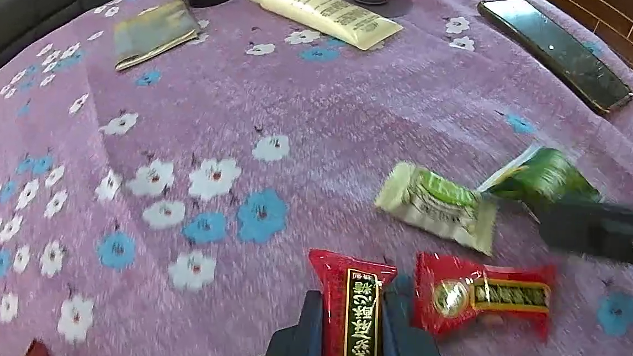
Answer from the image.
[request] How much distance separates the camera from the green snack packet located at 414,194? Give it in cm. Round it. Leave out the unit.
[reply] 15
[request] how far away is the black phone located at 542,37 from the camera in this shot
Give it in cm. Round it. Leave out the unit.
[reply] 24
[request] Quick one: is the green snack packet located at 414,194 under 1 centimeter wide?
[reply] Nope
